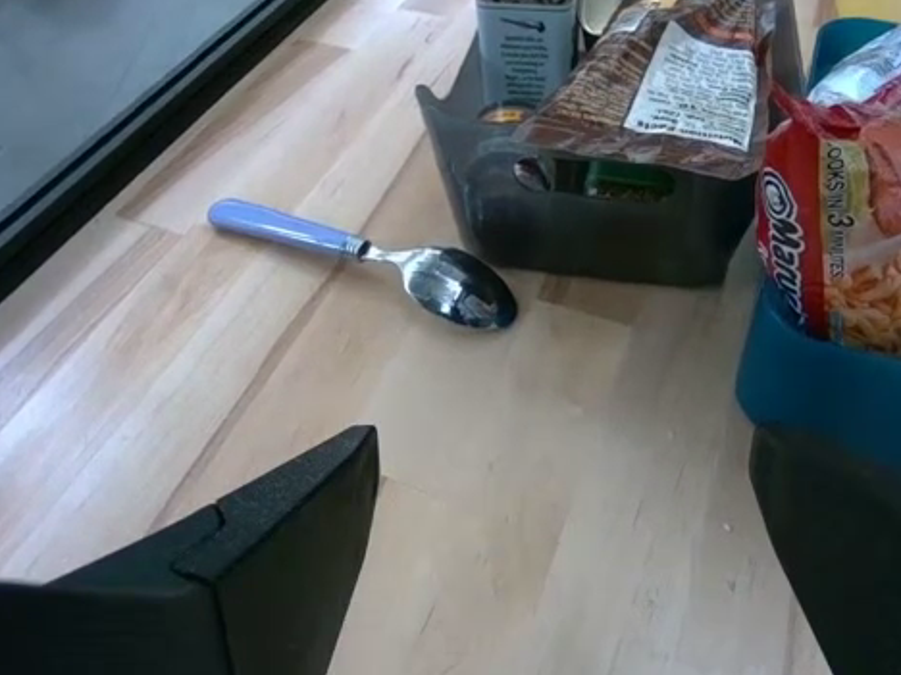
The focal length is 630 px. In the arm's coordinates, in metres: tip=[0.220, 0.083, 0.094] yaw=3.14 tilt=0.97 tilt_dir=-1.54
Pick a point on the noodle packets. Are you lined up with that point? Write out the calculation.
Noodle packets: pixel (900, 200)
Spot straight below the gripper: (560, 600)
Error right in the picture ≈ 0.086 m
Error up in the picture ≈ 0.070 m
Picture right, in the arm's axes = (cos(yaw), sin(yaw)) = (cos(3.14), sin(3.14)) = (-1.000, 0.002)
Picture up, in the arm's axes = (-sin(yaw), cos(yaw)) = (-0.002, -1.000)
Move = error right * picture right + error up * picture up = 0.086 * (-1.000, 0.002) + 0.070 * (-0.002, -1.000) = (-0.086, -0.070) m
New position = tip + move = (0.220, 0.083) + (-0.086, -0.070) = (0.134, 0.013) m
Distance to move = sqrt((-0.086)^2 + (-0.070)^2) = 0.111 m
Lined up (within 0.02 m)? 0.111 >= 0.02, so no
